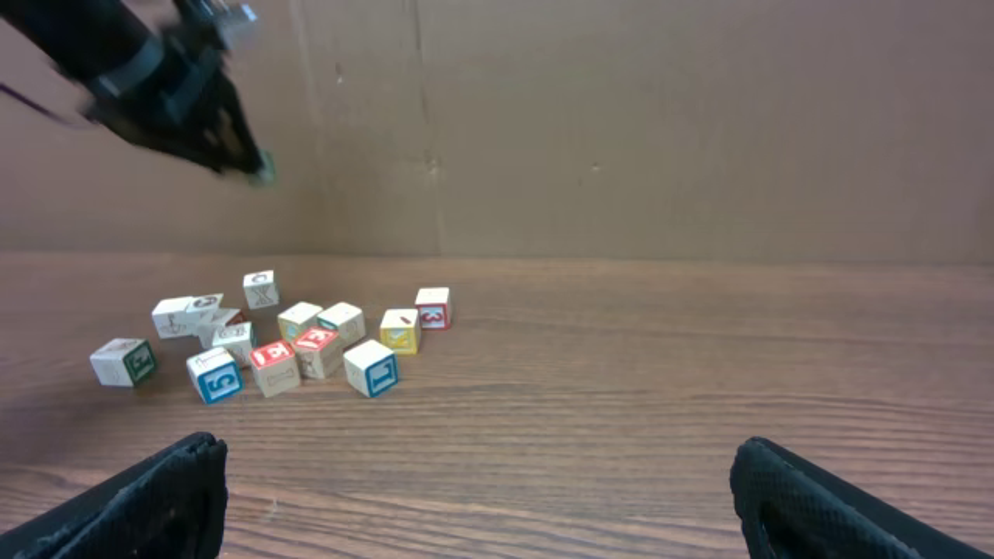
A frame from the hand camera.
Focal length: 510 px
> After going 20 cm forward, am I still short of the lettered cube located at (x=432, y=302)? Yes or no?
yes
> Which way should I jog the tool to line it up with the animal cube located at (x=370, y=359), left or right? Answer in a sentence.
Compared with the jaws, the animal cube located at (x=370, y=359) is off to the left.
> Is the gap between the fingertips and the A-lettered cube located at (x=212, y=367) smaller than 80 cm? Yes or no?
yes
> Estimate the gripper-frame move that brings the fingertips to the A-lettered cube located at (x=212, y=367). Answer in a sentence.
In the end effector's own frame, reaching the A-lettered cube located at (x=212, y=367) takes a move of 22.6 cm left, 16.0 cm down and 26.0 cm forward.
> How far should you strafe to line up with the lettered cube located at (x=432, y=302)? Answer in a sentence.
Laterally, the lettered cube located at (x=432, y=302) lies away from the gripper tips by 5.9 cm left.
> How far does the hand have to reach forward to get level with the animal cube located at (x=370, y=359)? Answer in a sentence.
Only counting the approach direction, the animal cube located at (x=370, y=359) is forward of the fingertip plane by 26.1 cm.
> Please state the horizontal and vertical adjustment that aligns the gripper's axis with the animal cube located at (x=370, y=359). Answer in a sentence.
The alignment correction needed for the animal cube located at (x=370, y=359) in the tool frame is 9.8 cm left and 15.2 cm down.
